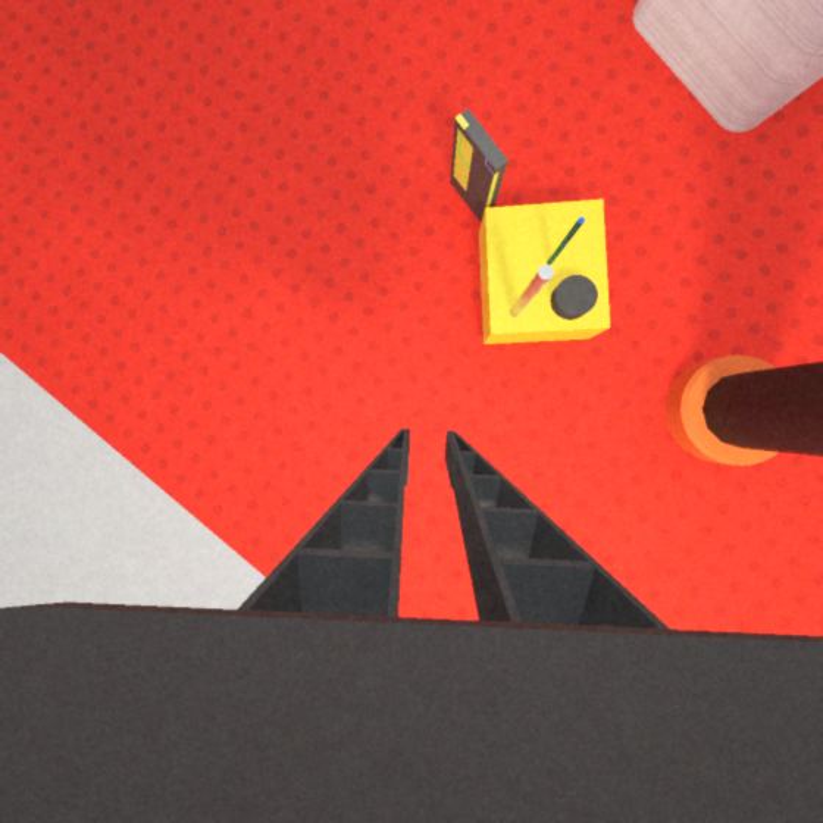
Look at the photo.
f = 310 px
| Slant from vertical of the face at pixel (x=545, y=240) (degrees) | 90 |
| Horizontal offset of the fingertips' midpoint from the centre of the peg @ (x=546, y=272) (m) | 0.120 |
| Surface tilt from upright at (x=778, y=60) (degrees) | 0 |
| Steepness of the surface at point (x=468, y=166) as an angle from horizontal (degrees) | 90 |
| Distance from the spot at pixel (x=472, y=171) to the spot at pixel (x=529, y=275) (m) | 0.095 |
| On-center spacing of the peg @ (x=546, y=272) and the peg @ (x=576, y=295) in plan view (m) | 0.044 |
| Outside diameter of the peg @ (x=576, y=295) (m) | 0.031 |
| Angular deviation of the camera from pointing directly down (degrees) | 4 |
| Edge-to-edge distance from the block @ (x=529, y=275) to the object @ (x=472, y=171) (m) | 0.008 |
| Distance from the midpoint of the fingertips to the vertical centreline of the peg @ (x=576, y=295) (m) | 0.155 |
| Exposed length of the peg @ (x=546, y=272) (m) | 0.067 |
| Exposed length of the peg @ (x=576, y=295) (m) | 0.011 |
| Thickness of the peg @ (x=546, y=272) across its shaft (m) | 0.009 |
